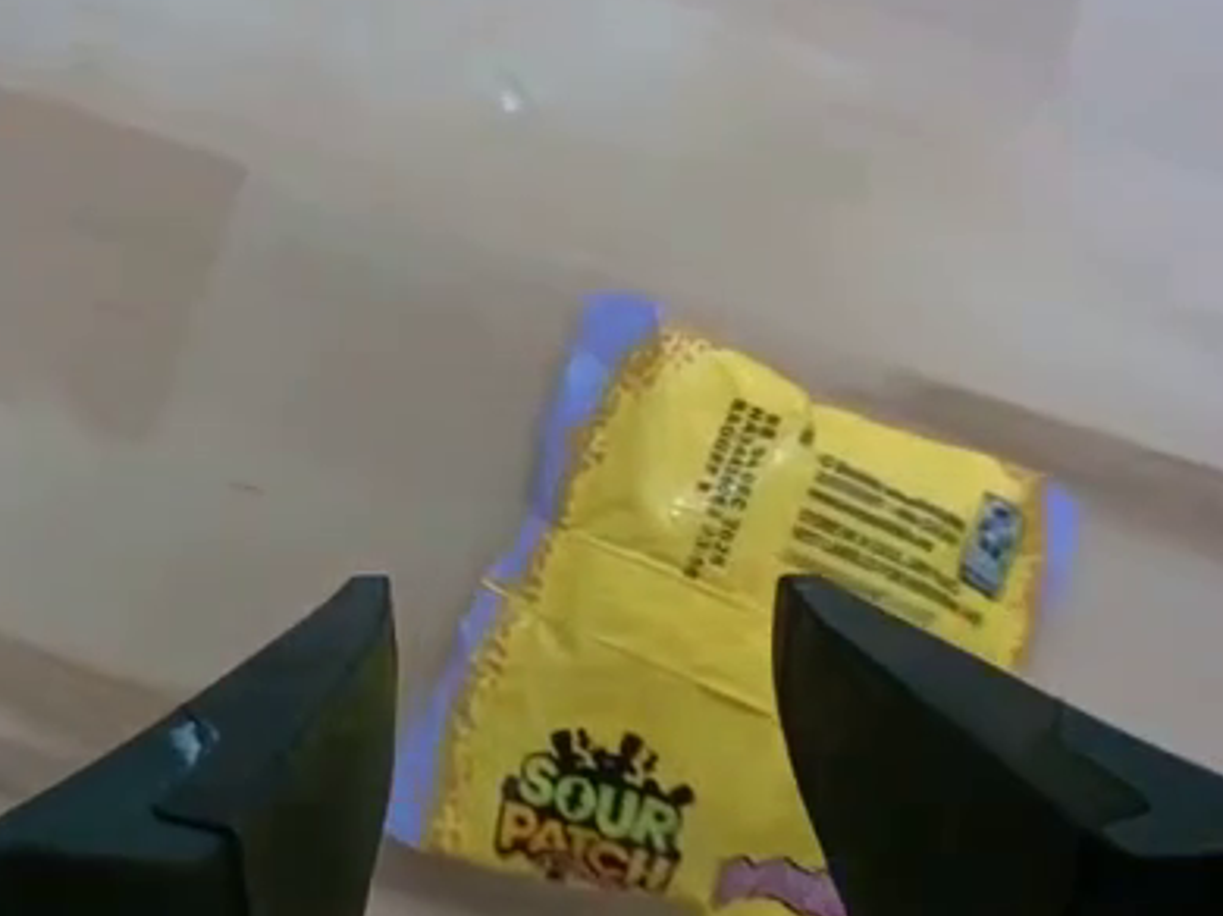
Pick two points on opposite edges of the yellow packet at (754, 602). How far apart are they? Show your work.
Real size ≈ 6.8 cm
Edges: (636, 888), (835, 410)
Size in the image = √((835 - 636)² + (888 - 410)²) = 518 px
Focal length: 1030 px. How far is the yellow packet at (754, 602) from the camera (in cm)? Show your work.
Distance from the camera = focal length × real size / size in the image = 1030 × 6.8 / 518 = 13.5 cm
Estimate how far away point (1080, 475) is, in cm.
15.0
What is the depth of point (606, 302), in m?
0.15
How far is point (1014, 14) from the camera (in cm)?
15.8
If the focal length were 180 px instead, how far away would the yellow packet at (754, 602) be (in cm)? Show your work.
Distance from the camera = focal length × real size / size in the image = 180 × 6.8 / 518 = 2.4 cm
